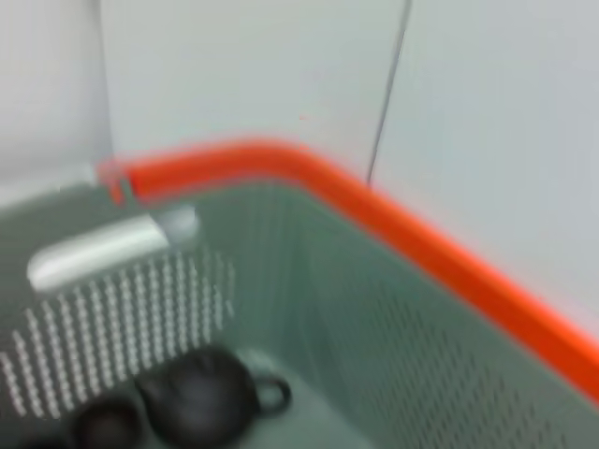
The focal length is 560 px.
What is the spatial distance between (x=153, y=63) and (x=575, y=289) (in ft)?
1.442

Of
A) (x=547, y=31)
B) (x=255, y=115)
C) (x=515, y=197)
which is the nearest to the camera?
(x=547, y=31)

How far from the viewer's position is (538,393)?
0.312 meters

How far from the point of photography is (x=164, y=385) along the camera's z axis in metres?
0.407

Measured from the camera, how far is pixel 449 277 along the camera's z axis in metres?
0.339

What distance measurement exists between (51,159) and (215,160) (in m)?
0.391

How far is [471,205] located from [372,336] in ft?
0.397

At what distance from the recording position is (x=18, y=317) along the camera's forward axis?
31.8 centimetres

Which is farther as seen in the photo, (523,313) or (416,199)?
(416,199)

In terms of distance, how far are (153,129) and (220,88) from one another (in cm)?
15.4

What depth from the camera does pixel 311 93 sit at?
405 millimetres

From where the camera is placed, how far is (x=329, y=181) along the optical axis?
378 mm

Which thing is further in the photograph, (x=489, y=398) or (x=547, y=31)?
(x=489, y=398)

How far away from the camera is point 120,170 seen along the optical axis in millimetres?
350

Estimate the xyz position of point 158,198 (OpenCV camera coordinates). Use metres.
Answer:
(-0.089, -0.018, 0.346)

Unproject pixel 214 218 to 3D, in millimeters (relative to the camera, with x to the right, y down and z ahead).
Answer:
(-60, -6, 375)

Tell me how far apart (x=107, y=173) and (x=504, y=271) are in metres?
0.243

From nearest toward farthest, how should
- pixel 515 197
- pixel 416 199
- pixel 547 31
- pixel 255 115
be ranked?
pixel 547 31
pixel 515 197
pixel 416 199
pixel 255 115

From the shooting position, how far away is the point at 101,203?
318 millimetres

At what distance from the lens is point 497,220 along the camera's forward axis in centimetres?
32.3

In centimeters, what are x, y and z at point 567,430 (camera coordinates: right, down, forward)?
(14.1, 10.9, 30.7)

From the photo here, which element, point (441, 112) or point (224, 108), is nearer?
point (441, 112)

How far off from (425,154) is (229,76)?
0.676 feet
